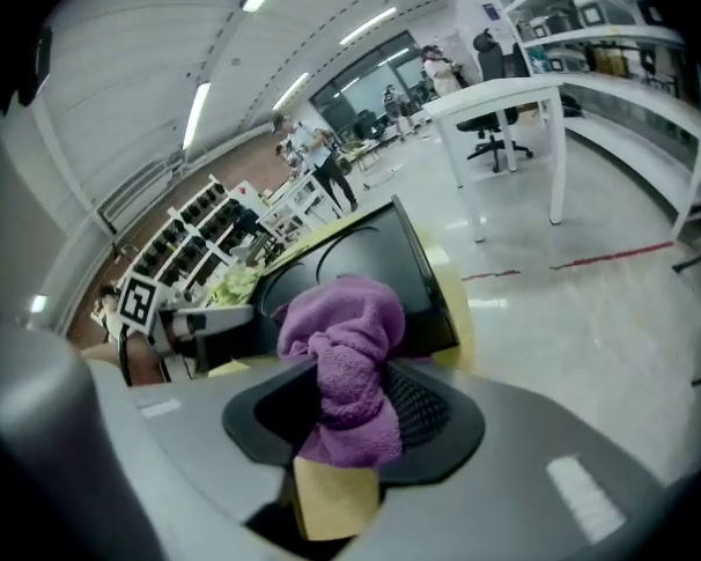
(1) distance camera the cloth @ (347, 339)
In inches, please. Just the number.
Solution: 3.0
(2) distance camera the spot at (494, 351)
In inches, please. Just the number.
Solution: 24.9
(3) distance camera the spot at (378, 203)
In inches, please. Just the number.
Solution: 83.1
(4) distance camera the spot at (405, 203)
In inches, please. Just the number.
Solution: 67.8
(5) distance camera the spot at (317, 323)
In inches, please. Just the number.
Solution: 3.6
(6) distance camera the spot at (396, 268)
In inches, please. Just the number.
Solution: 5.3
